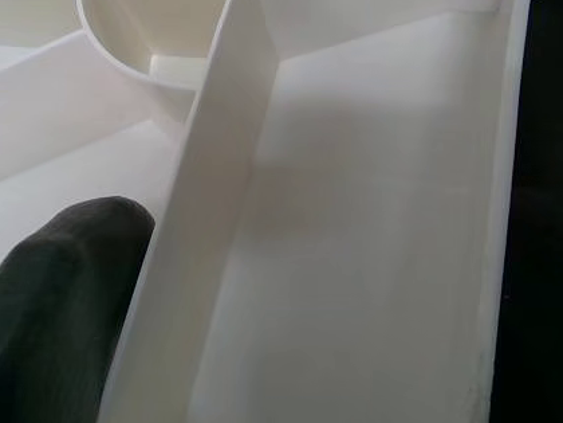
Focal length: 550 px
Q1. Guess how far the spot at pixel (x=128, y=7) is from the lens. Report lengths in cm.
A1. 11.9 centimeters.

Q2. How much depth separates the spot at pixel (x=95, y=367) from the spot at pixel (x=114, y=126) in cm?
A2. Just about 6.0 centimeters.

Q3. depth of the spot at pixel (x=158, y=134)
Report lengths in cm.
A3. The spot at pixel (x=158, y=134) sits about 13.1 centimeters away.

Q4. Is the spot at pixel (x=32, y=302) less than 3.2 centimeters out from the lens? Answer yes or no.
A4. No

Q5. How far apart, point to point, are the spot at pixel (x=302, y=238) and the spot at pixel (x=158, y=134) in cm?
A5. It comes to 4.9 centimeters.

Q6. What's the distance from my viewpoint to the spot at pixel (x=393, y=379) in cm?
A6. Approximately 9.0 centimeters.

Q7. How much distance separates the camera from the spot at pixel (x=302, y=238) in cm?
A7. 10.5 centimeters from the camera.

